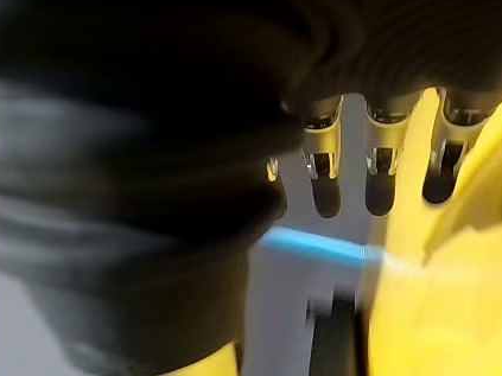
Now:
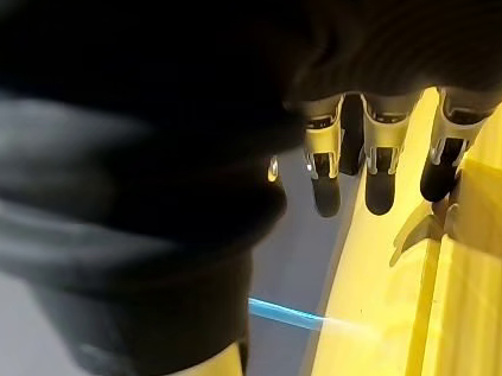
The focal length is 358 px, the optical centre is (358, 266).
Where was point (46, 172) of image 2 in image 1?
on the gripper
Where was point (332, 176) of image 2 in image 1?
on the gripper
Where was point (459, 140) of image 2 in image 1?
on the gripper
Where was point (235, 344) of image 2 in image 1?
on the gripper
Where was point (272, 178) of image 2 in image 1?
on the gripper
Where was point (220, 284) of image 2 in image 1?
on the gripper
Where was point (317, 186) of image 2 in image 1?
on the gripper
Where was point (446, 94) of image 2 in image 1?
on the gripper
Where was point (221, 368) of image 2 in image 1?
on the gripper
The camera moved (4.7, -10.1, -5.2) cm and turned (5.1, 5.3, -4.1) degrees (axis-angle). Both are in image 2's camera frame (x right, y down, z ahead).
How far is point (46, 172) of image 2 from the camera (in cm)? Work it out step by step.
Same point in image 1: it moves with the camera, so can't triangulate
Depth ≈ 4.6 cm
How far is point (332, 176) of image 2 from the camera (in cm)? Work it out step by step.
Same point in image 1: it moves with the camera, so can't triangulate
Depth ≈ 13.8 cm
